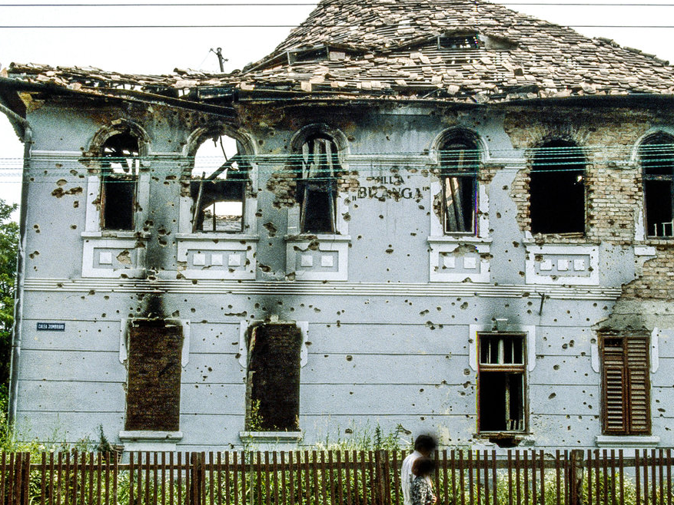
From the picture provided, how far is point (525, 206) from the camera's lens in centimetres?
1365

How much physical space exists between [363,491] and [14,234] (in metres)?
36.6

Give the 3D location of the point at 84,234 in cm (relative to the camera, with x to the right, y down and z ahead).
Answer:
(-435, -31, 1366)

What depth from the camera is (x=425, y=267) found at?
13504 mm

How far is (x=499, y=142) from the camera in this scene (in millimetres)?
13872

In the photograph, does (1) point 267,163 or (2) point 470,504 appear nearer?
(2) point 470,504

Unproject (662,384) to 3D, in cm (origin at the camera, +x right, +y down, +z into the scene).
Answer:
(562, 228, 1311)

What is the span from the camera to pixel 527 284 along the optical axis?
13433mm

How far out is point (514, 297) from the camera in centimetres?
1340

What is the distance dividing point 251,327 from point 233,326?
0.32 m

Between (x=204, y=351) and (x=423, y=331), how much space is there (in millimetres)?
3790

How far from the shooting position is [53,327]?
44.2 feet

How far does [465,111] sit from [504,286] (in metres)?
3.24

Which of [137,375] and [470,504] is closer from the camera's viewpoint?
[470,504]

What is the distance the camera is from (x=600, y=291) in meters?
13.4

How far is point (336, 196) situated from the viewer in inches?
547

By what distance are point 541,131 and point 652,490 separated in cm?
671

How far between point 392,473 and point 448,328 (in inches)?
151

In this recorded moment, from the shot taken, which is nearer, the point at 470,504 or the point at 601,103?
the point at 470,504

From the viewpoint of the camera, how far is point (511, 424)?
43.2ft

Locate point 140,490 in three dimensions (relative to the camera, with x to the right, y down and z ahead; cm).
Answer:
(-244, 296, 975)
